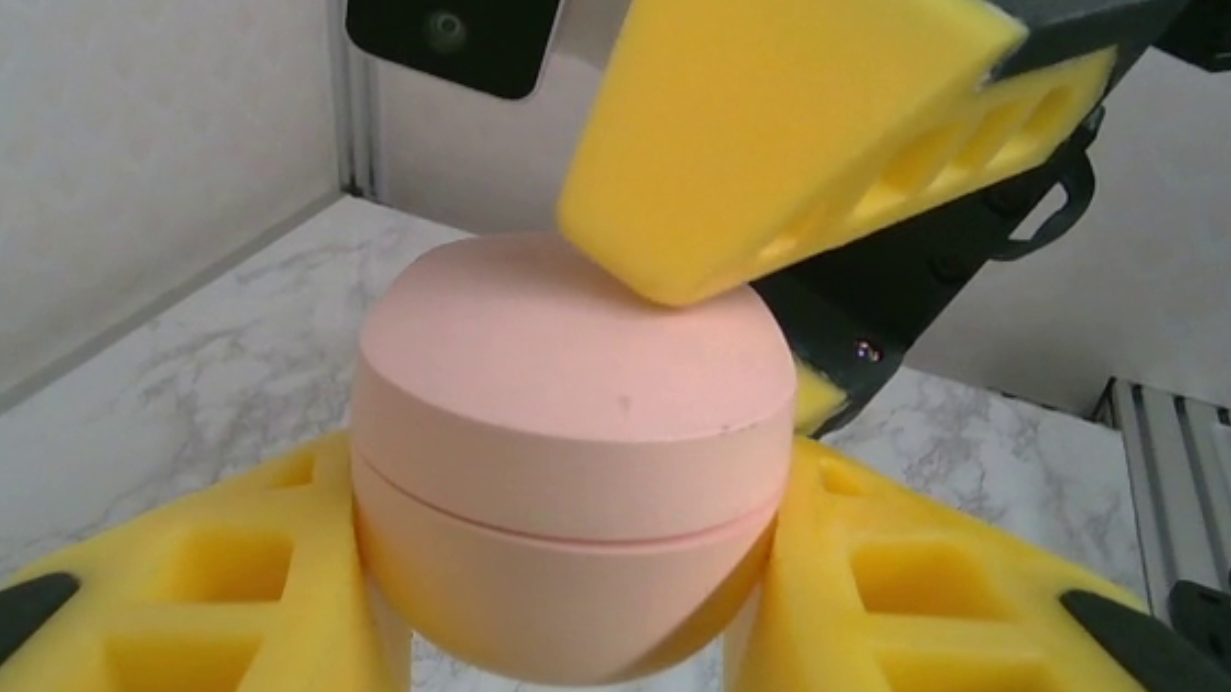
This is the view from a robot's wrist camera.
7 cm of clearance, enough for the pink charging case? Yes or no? yes
